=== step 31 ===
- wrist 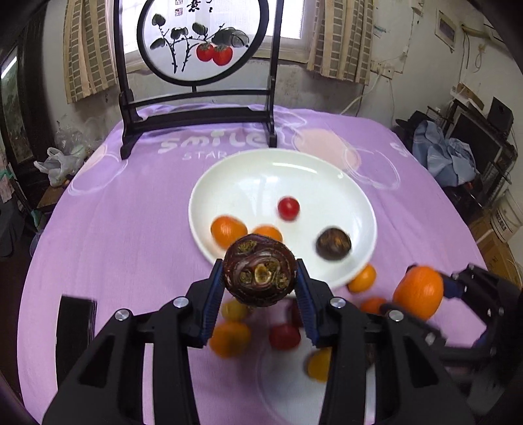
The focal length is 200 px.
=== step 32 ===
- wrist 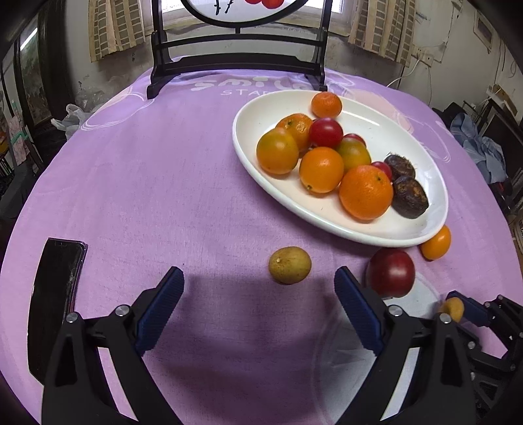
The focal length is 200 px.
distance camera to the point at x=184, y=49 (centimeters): 70.6
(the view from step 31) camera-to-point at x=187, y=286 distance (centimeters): 20.9
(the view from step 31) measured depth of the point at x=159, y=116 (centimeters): 39.5
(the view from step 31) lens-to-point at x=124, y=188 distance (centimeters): 30.0
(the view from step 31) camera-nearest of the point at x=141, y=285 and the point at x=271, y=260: point at x=271, y=260
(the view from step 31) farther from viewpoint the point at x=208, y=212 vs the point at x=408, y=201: point at x=408, y=201
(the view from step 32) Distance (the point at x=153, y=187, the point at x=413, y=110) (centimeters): 57.5
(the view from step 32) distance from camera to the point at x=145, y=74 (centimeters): 39.9
